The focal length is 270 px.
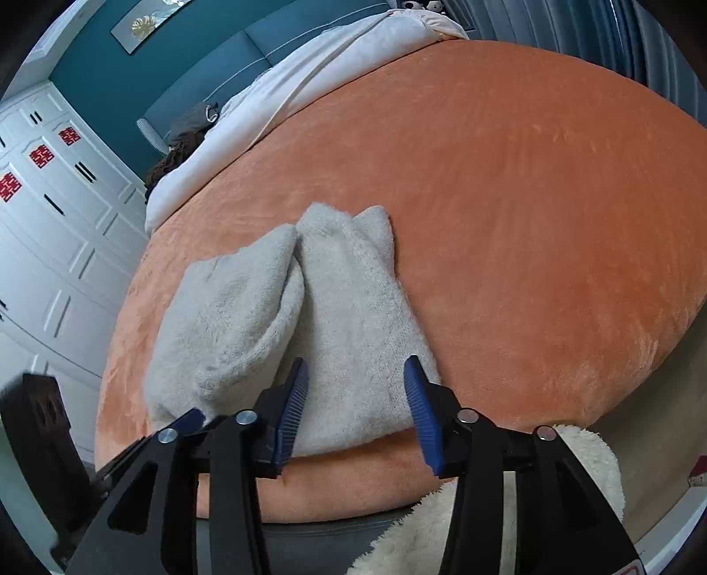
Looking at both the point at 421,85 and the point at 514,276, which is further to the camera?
the point at 421,85

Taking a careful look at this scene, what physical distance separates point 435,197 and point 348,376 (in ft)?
0.689

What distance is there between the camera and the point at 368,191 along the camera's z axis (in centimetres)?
33.3

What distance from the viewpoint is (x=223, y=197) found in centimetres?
64.0

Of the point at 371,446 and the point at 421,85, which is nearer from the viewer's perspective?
the point at 371,446

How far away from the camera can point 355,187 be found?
35.2 centimetres

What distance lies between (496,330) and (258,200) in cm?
47.6

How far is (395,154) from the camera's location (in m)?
0.357

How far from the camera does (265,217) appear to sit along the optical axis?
1.399 ft

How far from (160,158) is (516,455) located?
2.345 meters

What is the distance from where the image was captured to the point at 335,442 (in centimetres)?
16.1

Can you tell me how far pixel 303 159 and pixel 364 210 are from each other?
30.3cm

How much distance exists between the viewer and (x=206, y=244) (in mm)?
514

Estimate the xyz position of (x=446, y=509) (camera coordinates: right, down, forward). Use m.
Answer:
(0.054, 0.123, 0.117)

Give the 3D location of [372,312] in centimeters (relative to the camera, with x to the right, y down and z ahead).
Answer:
(1.3, 1.0, 18.6)

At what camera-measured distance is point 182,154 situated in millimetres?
971

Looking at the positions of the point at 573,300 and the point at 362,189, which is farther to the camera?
the point at 362,189

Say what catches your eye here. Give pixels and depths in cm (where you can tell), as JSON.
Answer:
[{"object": "cream fleece", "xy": [587, 464]}, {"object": "white quilt", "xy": [309, 79], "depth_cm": 80.0}, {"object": "garment", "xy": [336, 318], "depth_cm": 19.9}, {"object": "orange blanket", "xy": [530, 221], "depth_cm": 20.6}]
